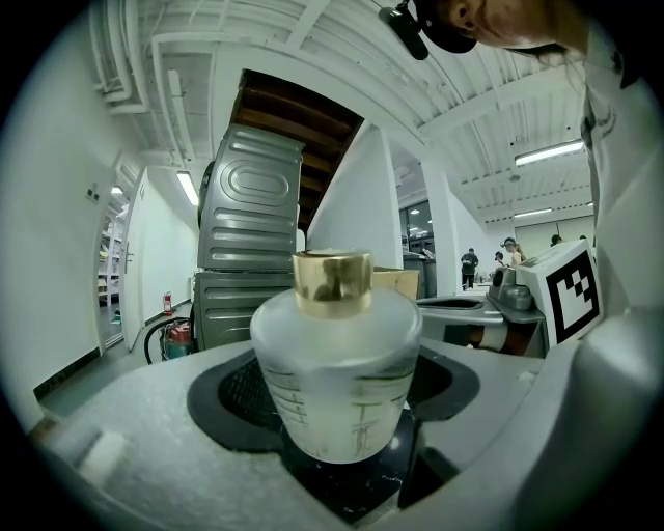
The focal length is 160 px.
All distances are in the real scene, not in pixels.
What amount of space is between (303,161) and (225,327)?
5.429 ft

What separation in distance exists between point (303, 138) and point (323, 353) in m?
1.792

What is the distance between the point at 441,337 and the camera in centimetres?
10.8

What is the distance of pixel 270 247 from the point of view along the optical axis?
0.711 meters

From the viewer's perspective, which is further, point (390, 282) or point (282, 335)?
point (390, 282)

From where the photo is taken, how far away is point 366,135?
140.6cm

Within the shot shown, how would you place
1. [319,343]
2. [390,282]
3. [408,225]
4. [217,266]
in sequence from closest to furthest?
[319,343]
[217,266]
[390,282]
[408,225]

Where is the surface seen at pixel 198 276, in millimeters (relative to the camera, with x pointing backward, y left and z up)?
(-523, 564, -56)

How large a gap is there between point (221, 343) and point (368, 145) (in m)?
1.976

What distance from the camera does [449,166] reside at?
6.306 feet

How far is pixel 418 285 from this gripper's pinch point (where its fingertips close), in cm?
102.8

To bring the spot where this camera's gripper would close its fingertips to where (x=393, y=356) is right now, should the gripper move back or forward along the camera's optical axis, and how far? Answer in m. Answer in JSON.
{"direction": "back", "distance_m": 0.049}

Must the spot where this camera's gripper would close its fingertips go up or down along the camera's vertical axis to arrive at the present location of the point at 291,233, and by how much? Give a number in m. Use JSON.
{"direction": "up", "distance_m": 0.202}

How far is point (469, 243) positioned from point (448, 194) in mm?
4029

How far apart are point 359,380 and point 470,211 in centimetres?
477.9

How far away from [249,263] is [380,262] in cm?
99.6

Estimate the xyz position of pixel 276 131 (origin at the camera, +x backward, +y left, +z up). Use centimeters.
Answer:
(-114.8, 54.9, 122.9)

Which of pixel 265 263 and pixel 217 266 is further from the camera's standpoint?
pixel 265 263

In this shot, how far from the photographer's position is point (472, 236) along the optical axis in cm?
414.6

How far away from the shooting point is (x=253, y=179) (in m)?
0.664

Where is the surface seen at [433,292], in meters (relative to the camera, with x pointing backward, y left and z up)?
(-1.673, -1.165, -0.361)

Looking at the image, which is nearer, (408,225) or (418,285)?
(418,285)

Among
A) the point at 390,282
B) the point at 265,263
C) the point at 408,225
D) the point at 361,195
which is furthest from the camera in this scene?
the point at 408,225

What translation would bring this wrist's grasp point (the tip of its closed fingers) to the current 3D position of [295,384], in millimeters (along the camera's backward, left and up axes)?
(49, 27, -3)

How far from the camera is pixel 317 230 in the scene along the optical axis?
2.188 meters

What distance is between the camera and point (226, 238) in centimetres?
59.8

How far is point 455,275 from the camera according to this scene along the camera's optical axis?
1413 mm
